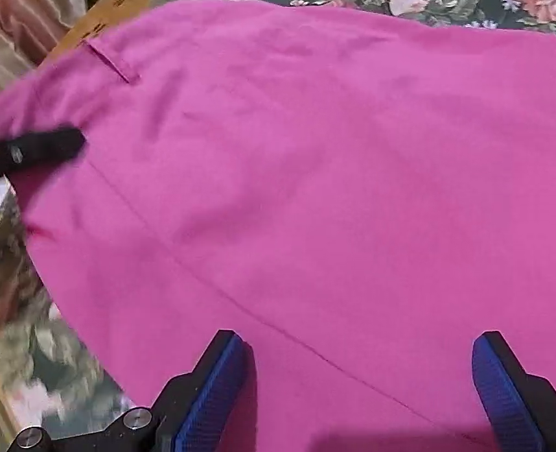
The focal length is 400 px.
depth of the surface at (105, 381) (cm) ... 12
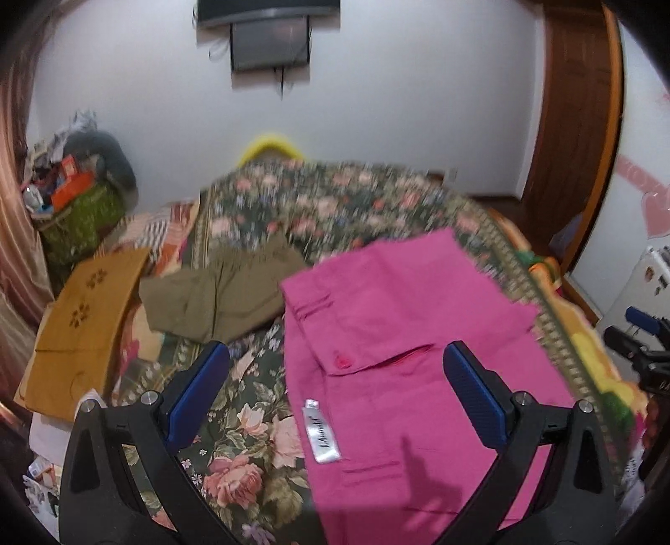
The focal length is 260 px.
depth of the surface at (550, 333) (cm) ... 29
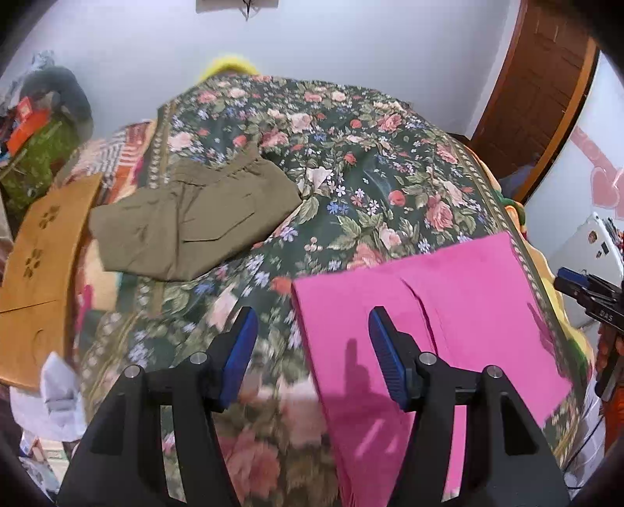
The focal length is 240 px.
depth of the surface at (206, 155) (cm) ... 41
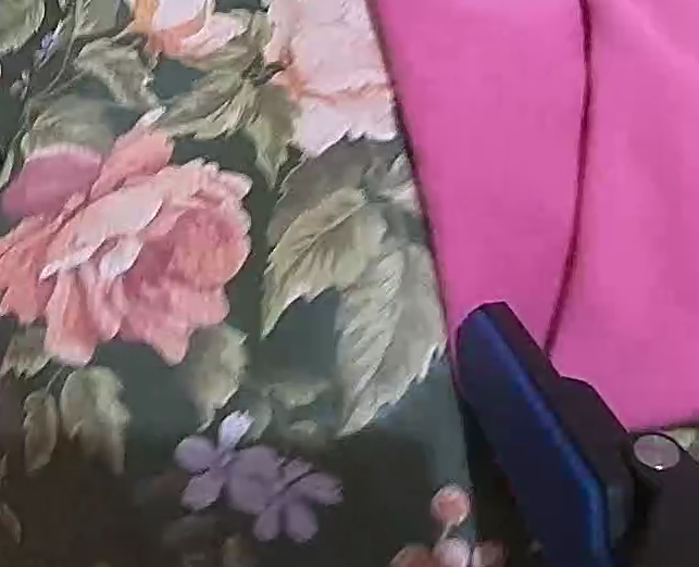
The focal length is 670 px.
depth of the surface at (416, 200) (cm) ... 13
